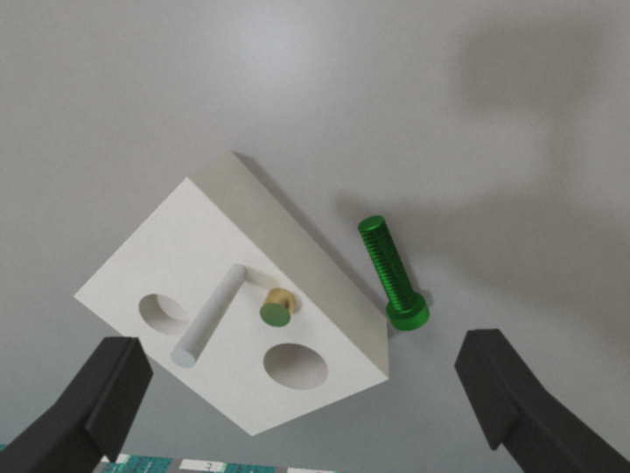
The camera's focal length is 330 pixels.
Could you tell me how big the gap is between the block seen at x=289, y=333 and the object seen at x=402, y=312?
9 mm.
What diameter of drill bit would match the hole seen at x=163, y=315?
38 mm.
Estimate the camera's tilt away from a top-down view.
30 deg.
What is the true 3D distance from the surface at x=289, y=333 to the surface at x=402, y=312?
87 mm.
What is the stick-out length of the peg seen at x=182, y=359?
69 mm.
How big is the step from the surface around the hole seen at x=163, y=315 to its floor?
16 mm.
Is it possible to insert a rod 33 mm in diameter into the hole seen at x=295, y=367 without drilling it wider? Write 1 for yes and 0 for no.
1
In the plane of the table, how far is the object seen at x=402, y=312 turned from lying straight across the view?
65 deg.
